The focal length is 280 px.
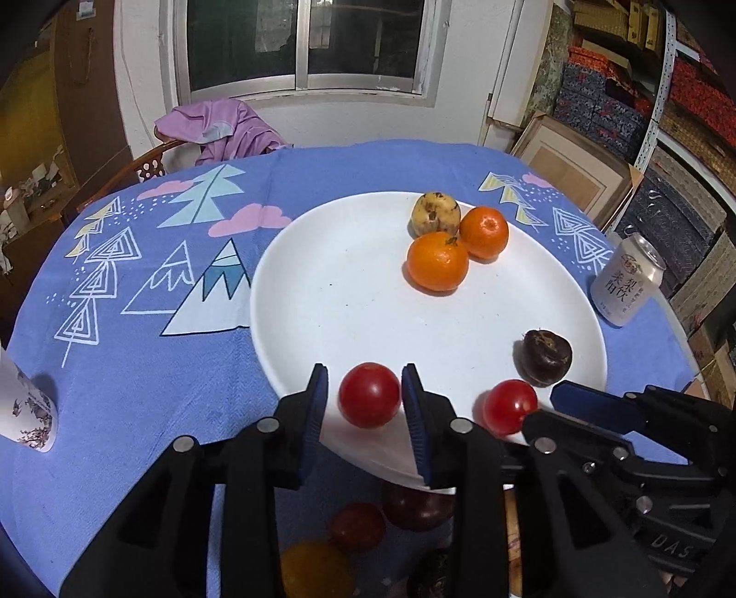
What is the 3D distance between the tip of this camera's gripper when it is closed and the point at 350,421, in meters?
0.022

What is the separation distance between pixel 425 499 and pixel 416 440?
4.9 cm

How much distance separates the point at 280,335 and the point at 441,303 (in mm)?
119

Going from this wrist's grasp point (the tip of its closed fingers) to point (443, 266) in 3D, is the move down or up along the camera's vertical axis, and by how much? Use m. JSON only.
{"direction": "up", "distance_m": 0.061}

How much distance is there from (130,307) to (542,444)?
290 mm

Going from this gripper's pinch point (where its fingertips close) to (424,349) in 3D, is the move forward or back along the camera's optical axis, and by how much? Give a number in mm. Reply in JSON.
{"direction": "forward", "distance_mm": 48}

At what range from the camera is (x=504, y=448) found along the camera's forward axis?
68mm

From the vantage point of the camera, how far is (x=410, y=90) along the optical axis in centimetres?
104.2

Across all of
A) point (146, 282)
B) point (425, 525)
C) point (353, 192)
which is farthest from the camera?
point (353, 192)

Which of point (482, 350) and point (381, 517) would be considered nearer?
point (381, 517)

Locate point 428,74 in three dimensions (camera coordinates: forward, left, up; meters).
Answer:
(0.961, -0.299, 1.053)

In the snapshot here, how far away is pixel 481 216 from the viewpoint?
8.84 inches

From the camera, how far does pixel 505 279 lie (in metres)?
0.233

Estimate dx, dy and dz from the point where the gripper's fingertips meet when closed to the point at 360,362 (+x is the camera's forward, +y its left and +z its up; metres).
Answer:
(0.037, 0.002, -0.001)

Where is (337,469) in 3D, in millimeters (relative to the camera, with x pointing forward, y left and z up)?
(136, 14, -91)

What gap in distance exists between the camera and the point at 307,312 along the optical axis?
0.183m

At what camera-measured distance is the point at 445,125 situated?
1.110m

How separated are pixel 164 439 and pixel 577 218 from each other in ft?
1.801

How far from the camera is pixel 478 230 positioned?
22.5 cm

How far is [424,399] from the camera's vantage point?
93 mm

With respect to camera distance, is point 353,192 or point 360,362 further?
point 353,192

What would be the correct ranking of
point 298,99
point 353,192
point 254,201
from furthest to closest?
point 298,99 → point 353,192 → point 254,201

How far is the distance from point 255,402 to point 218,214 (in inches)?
8.49

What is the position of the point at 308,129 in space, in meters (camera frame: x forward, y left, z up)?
(1.018, 0.230, 0.735)

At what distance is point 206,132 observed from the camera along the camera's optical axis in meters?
0.679

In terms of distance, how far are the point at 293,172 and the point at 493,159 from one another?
34.8 cm

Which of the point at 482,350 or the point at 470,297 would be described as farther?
the point at 470,297
